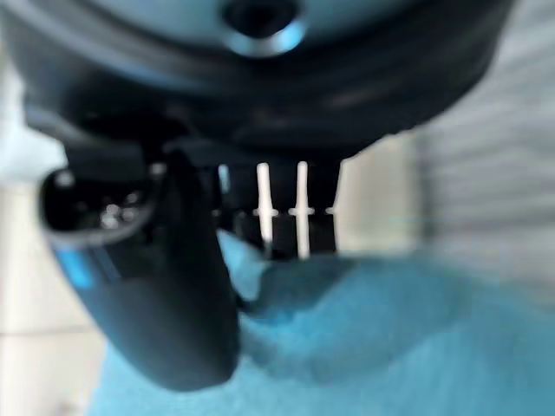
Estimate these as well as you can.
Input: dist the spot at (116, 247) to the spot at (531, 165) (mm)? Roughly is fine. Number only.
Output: 703
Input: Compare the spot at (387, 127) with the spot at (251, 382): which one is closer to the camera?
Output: spot at (387, 127)
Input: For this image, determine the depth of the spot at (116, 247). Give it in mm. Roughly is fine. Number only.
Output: 63
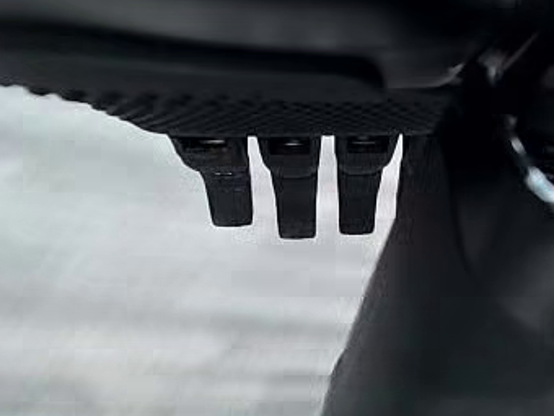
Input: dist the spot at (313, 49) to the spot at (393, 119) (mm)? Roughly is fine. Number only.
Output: 25
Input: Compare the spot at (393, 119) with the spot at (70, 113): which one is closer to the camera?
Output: spot at (393, 119)
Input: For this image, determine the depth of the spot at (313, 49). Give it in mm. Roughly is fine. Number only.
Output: 60
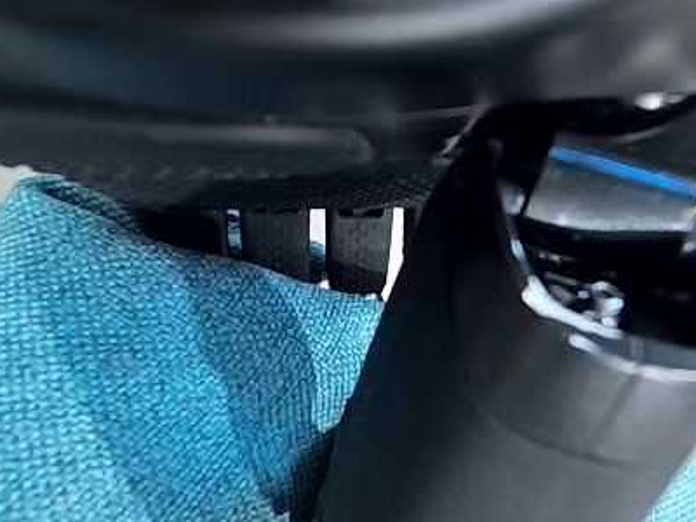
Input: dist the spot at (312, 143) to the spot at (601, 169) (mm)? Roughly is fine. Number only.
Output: 34
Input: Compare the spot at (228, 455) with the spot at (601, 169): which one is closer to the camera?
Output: spot at (601, 169)
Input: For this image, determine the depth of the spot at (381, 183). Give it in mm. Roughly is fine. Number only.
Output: 80
